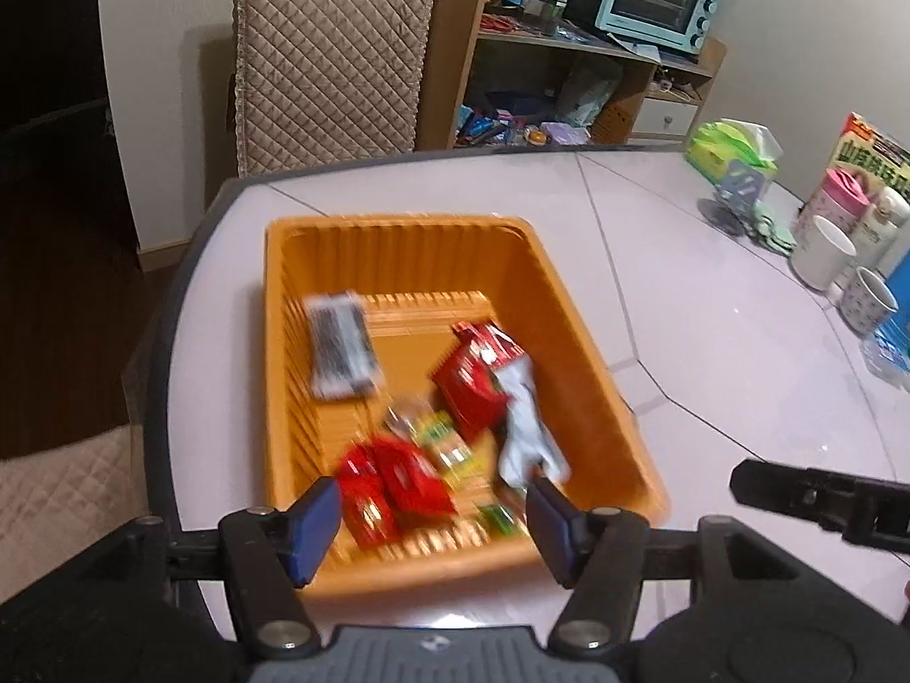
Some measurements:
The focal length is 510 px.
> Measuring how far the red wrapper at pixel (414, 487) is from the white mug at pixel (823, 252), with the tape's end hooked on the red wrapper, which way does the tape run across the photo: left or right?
right
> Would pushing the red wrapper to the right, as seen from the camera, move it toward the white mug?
yes
